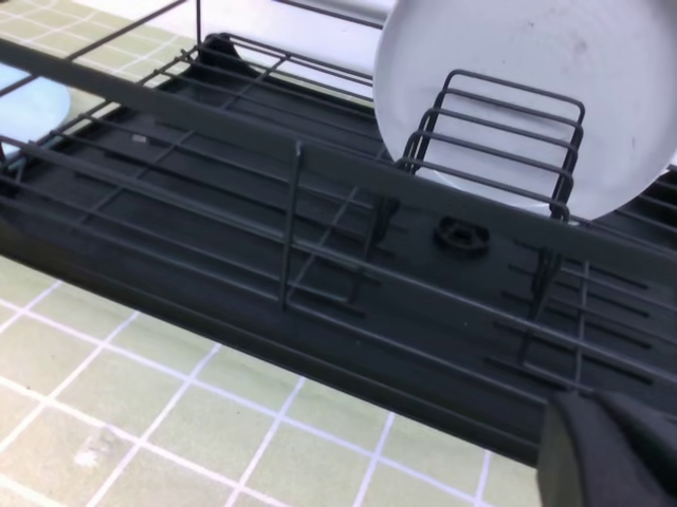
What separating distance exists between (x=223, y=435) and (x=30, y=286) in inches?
4.50

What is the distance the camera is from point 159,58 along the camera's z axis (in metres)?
0.485

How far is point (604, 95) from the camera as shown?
30.6 cm

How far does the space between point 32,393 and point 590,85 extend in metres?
0.279

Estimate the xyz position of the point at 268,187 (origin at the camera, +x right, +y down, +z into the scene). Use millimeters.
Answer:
(-33, -48, 365)

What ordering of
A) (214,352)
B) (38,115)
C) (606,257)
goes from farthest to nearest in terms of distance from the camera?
1. (38,115)
2. (214,352)
3. (606,257)

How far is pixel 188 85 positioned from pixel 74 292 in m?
0.197

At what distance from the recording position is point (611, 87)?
0.993 ft

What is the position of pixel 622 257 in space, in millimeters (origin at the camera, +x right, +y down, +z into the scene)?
(92, -5, 202)

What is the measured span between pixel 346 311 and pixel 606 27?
0.175 meters

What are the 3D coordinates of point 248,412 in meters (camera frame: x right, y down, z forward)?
(-0.032, 0.057, 0.260)

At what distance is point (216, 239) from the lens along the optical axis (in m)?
0.326

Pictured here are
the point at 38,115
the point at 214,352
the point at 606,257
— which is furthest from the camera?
the point at 38,115

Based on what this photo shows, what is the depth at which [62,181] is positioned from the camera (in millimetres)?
340

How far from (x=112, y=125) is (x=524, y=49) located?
8.96 inches

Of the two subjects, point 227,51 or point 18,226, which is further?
point 227,51

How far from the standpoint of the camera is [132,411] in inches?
9.87

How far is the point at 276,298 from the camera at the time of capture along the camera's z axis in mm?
292

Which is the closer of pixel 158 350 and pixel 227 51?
pixel 158 350

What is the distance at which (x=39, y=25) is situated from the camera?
507 mm

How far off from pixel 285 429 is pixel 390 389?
48mm

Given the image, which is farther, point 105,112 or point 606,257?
point 105,112

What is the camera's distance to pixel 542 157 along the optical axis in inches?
12.71
